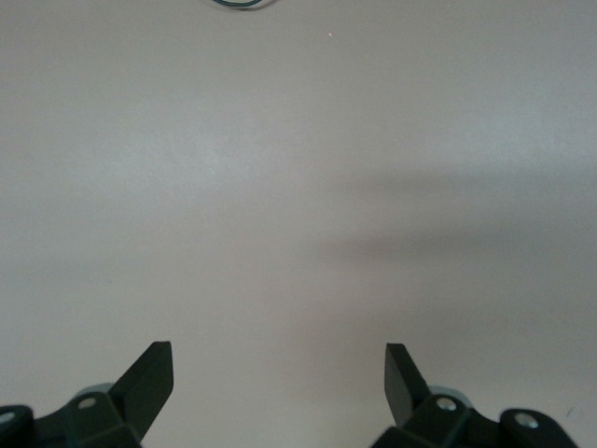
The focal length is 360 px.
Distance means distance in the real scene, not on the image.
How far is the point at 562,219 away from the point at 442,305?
21.2 cm

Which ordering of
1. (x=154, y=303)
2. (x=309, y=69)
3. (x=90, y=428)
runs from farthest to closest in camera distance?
(x=154, y=303) > (x=309, y=69) > (x=90, y=428)

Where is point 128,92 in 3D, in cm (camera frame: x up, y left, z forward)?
(20.0, 25.4, 52.9)

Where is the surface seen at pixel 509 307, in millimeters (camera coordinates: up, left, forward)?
(-120, -320, 551)

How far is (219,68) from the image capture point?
518mm

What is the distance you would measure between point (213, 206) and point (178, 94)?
0.557 feet

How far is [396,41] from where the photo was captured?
50.2 cm

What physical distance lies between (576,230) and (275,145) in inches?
18.01

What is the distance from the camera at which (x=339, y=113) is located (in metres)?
0.519

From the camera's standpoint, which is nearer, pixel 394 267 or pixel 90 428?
pixel 90 428

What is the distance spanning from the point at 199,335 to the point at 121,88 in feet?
1.297

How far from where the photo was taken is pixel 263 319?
57.5 centimetres

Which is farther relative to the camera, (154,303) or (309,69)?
(154,303)

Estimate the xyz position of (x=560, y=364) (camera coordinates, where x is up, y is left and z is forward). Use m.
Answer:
(-0.211, -0.403, 0.560)

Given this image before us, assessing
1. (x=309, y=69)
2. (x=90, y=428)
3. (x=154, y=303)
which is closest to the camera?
(x=90, y=428)

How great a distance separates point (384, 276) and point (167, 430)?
451 mm

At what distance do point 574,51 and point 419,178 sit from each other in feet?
0.860

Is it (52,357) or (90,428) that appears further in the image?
(52,357)

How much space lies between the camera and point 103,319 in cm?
58.5

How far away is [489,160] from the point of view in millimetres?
516

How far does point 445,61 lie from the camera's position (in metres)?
0.501

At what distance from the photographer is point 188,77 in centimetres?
52.2

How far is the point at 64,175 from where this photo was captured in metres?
0.551
